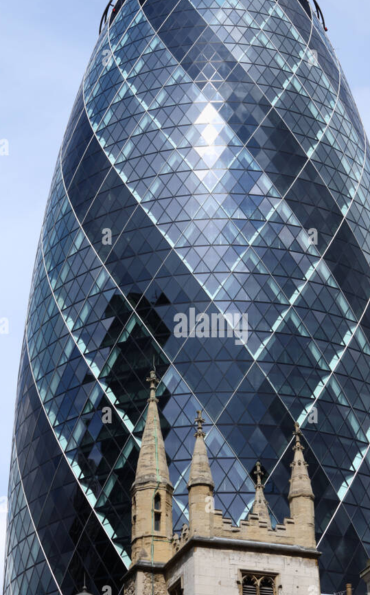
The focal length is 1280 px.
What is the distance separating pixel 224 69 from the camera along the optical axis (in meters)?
67.7

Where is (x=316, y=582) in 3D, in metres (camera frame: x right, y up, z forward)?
(3.50, -7.58, 33.80)

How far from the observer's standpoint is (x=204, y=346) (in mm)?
58828

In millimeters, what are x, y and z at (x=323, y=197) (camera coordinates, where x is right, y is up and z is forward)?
(6976, 5019, 64810)

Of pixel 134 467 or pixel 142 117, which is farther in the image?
pixel 142 117

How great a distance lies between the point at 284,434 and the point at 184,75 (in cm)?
2117

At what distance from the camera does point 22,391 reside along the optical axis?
6621 centimetres

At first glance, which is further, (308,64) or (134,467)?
(308,64)

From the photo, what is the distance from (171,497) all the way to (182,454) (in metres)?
17.6

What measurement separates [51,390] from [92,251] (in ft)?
23.6

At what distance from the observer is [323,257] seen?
62758mm

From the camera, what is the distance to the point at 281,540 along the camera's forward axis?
34246mm

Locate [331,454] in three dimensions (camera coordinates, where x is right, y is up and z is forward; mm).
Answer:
(6607, -7083, 57702)

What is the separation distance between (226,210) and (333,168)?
687 cm

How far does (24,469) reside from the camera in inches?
2492

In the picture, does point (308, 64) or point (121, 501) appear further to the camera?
point (308, 64)

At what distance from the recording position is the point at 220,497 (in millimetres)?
54575

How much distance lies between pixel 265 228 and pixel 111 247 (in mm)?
7587

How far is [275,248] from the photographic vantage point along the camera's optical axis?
203 ft

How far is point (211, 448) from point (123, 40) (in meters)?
26.3

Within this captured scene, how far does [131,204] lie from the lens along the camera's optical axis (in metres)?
63.9
